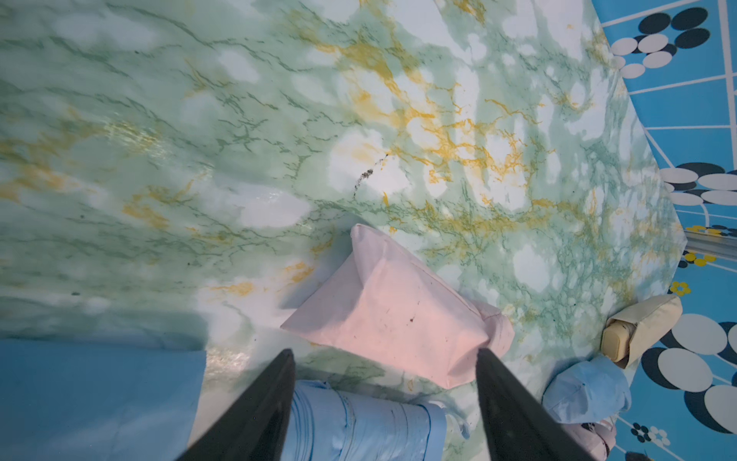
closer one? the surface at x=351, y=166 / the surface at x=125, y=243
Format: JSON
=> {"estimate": "surface at x=125, y=243"}
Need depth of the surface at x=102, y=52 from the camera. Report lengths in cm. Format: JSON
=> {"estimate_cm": 10.4}
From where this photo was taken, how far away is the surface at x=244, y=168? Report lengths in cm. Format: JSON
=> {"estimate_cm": 13.5}
